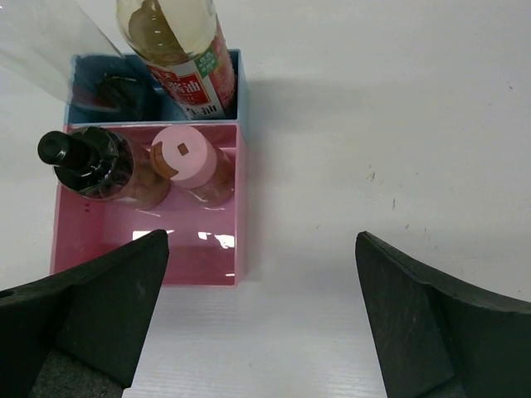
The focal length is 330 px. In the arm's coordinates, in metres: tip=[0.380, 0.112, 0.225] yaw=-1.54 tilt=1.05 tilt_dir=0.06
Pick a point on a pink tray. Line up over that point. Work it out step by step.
Pink tray: at (207, 238)
Spot straight below the gripper: (279, 248)
Error right in the picture ≈ -0.078 m
Error up in the picture ≈ 0.009 m
Picture right, in the arm's axes = (cos(yaw), sin(yaw)) = (cos(-1.54), sin(-1.54)) = (0.031, -1.000)
Picture up, in the arm's axes = (-sin(yaw), cos(yaw)) = (1.000, 0.031)
Move = error right × picture right + error up × picture up = -0.078 × (0.031, -1.000) + 0.009 × (1.000, 0.031) = (0.007, 0.078) m
Goal = tip + move = (0.380, 0.112) + (0.007, 0.078) = (0.387, 0.190) m
Distance to move = √(0.007² + 0.078²) = 0.078 m
Already lined up (within 0.02 m)? 0.078 ≥ 0.02, so no
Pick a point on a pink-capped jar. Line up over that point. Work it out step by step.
Pink-capped jar: at (183, 157)
Spot straight below the gripper: (279, 248)
Error right in the picture ≈ -0.071 m
Error up in the picture ≈ 0.068 m
Picture right, in the arm's axes = (cos(yaw), sin(yaw)) = (cos(-1.54), sin(-1.54)) = (0.031, -1.000)
Picture up, in the arm's axes = (-sin(yaw), cos(yaw)) = (1.000, 0.031)
Move = error right × picture right + error up × picture up = -0.071 × (0.031, -1.000) + 0.068 × (1.000, 0.031) = (0.066, 0.073) m
Goal = tip + move = (0.380, 0.112) + (0.066, 0.073) = (0.446, 0.185) m
Distance to move = √(0.066² + 0.073²) = 0.098 m
Already lined up (within 0.02 m)? 0.098 ≥ 0.02, so no
